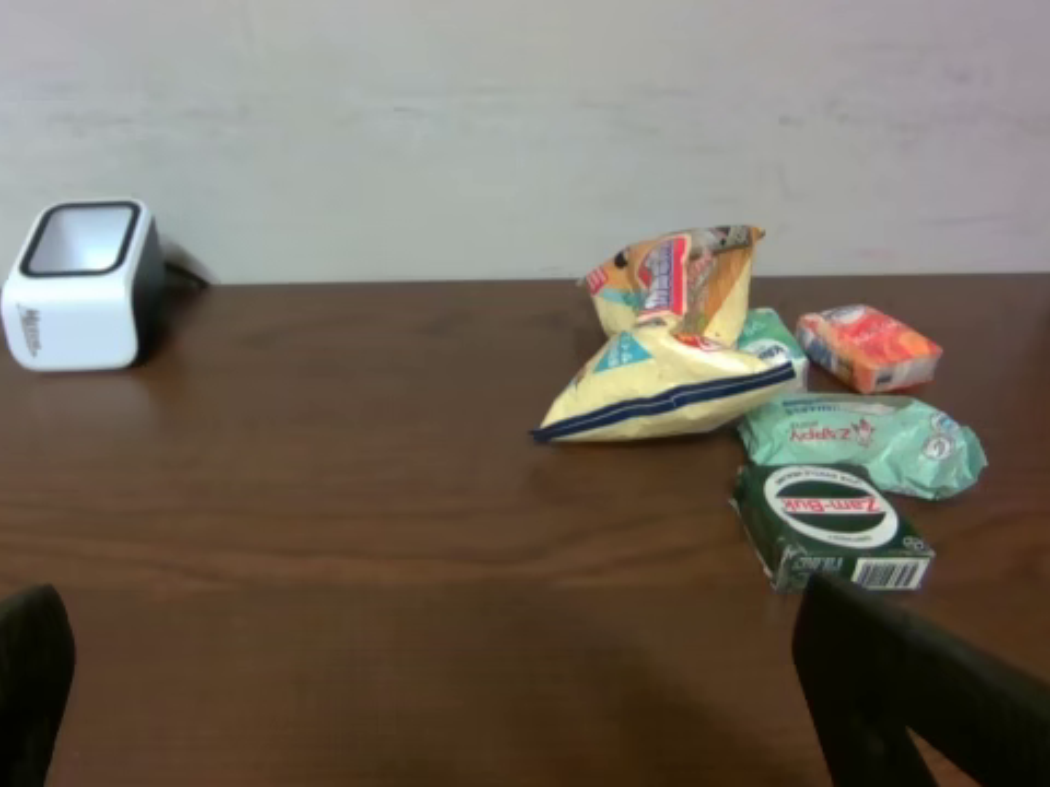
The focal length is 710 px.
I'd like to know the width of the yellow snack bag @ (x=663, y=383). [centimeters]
approximately 6.0 centimeters
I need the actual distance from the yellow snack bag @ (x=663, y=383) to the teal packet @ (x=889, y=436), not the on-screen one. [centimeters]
approximately 12.2 centimeters
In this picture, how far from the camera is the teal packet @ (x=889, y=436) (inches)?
approximately 14.5 inches
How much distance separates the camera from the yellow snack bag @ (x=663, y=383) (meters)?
approximately 0.369 meters
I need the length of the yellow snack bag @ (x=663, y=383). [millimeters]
approximately 113 millimeters
